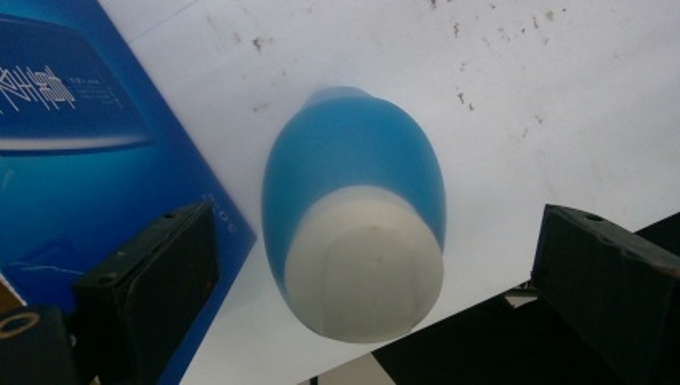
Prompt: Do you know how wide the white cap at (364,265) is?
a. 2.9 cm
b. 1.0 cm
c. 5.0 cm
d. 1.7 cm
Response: a.

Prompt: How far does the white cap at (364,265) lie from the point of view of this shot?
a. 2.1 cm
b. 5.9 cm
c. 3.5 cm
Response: b.

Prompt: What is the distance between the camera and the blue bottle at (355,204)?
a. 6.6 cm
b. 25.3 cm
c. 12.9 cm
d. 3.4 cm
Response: a.

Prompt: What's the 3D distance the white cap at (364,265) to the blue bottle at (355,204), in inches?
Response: 0.5 in.

